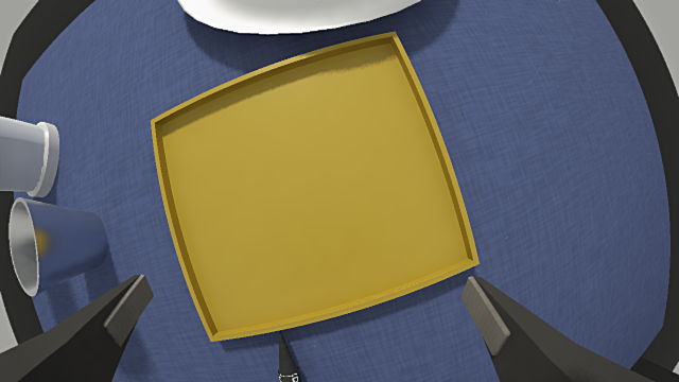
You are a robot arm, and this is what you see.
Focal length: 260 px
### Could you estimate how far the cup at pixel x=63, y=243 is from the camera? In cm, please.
11.4 cm.

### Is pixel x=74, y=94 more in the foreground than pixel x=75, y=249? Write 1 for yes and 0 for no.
0

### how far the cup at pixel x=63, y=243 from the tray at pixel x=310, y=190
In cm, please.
Roughly 19.4 cm.

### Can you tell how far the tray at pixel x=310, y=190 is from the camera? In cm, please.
Looks like 16.7 cm.

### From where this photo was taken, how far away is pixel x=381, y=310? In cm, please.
I'd estimate 16.5 cm.

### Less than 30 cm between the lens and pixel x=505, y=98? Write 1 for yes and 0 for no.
1

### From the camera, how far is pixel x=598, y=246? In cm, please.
Depth: 16.3 cm.

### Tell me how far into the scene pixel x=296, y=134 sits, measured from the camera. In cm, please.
I'd say 16.9 cm.

